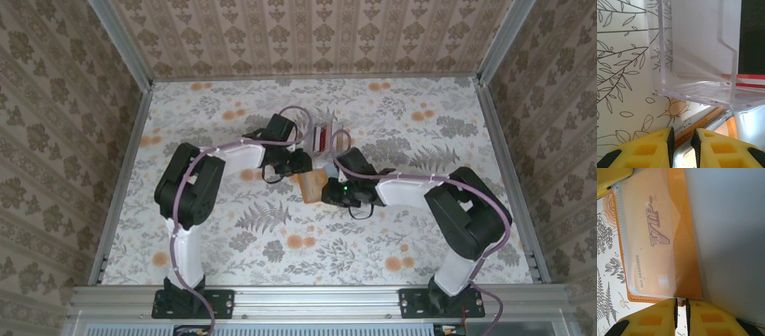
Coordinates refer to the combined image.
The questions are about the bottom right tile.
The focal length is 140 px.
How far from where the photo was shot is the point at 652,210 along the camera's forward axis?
97 millimetres

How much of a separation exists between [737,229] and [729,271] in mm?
24

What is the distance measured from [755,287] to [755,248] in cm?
2.1

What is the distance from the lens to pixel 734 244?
7.7cm

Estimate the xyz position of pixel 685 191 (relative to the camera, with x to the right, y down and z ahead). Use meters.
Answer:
(0.003, -0.038, 0.085)

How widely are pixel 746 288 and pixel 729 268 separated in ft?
0.047

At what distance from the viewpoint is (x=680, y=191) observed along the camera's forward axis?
0.086m

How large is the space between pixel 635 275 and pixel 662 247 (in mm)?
39

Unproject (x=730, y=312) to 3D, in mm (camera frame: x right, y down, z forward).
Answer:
(31, 38, 85)

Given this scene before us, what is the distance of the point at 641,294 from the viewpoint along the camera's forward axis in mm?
119

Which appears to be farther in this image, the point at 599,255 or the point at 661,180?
the point at 599,255

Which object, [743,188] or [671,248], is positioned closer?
[743,188]

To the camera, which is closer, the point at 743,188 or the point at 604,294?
the point at 743,188

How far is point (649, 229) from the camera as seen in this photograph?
0.101 metres

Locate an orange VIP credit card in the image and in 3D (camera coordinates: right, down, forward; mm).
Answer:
(655,234), at (-19, -13, 99)

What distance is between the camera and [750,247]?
0.241 ft

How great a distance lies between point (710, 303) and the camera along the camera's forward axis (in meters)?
0.085

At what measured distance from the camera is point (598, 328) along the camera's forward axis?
0.620 feet
